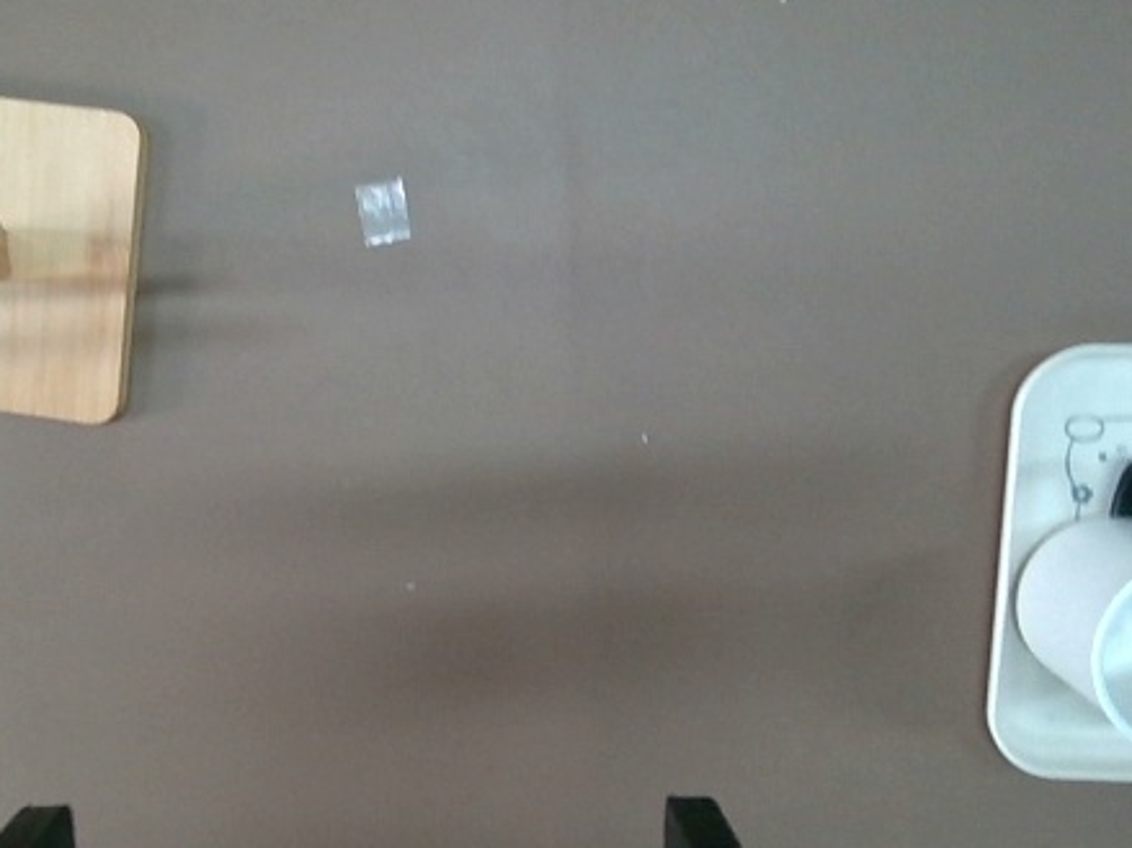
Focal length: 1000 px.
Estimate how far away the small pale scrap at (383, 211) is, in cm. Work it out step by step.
Real span ≈ 3.3 cm
Edges: (377, 180), (390, 246)
Span in pixels = sqrt((390 - 377)^2 + (246 - 180)^2) = 67 px
Distance = focal length * real span / span in pixels = 1000 * 3.3 / 67 = 49.3 cm
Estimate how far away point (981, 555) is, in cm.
50.2
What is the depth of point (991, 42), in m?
0.468
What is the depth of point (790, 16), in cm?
47.4
